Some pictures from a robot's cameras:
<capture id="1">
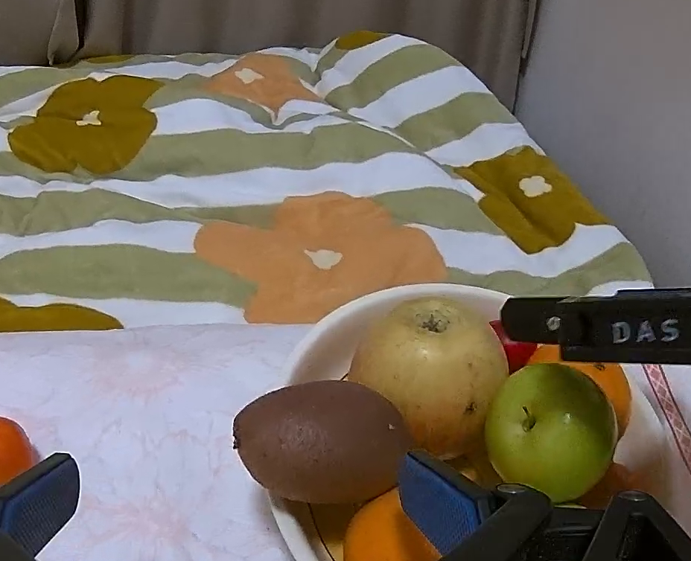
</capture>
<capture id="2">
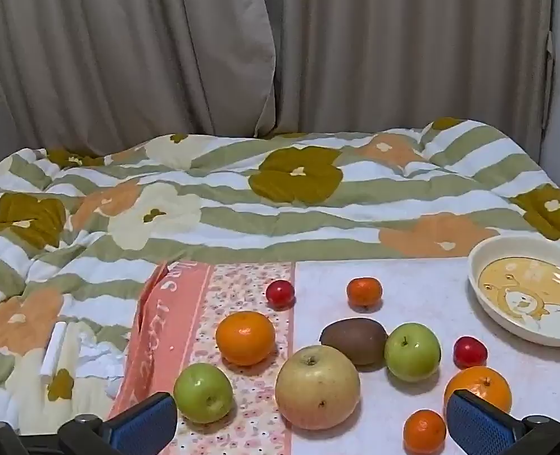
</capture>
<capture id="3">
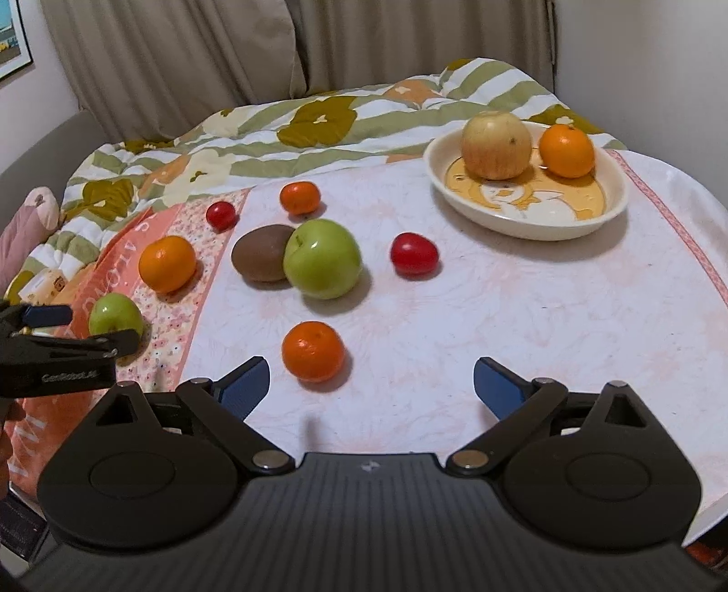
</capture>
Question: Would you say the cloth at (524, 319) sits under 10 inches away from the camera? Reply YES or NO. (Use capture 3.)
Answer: YES

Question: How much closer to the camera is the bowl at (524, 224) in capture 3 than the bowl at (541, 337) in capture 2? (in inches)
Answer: 5.3

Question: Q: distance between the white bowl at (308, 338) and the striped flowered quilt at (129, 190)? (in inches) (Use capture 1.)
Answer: 21.1

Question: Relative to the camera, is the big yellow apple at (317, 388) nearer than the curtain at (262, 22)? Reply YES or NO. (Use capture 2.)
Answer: YES

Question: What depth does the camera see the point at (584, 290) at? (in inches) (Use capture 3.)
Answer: 8.2

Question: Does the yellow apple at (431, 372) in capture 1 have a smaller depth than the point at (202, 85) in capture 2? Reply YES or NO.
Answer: YES

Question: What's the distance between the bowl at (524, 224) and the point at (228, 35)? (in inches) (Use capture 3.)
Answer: 51.9

